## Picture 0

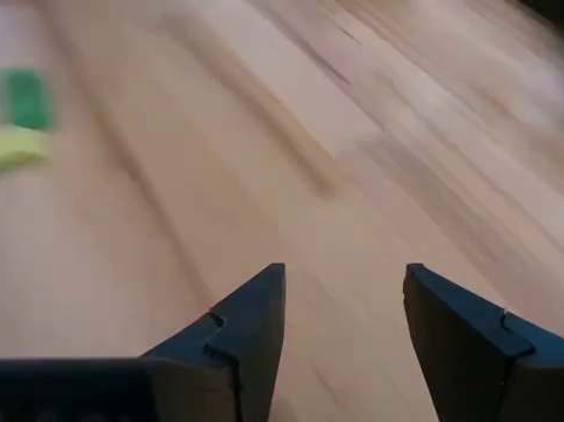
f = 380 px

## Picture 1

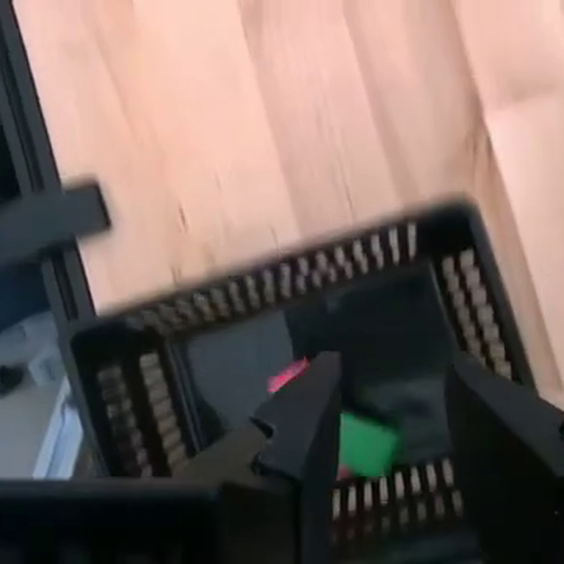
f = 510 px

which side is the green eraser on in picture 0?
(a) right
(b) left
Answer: b
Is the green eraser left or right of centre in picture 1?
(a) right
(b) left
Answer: a
